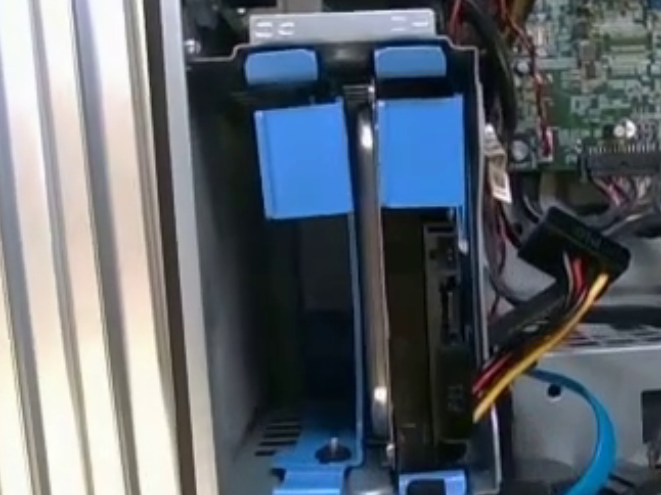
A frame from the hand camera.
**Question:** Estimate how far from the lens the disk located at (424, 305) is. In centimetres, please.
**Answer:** Approximately 20.3 cm.

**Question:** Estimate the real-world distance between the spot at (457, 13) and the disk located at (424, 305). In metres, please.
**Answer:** Estimated: 0.088 m.

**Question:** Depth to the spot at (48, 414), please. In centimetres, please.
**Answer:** About 37.0 cm from the camera.

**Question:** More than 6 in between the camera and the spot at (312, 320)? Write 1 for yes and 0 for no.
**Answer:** 1

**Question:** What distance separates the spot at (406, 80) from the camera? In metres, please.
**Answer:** Roughly 0.199 m.

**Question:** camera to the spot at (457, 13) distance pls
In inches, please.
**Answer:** Roughly 9.1 in from the viewpoint.

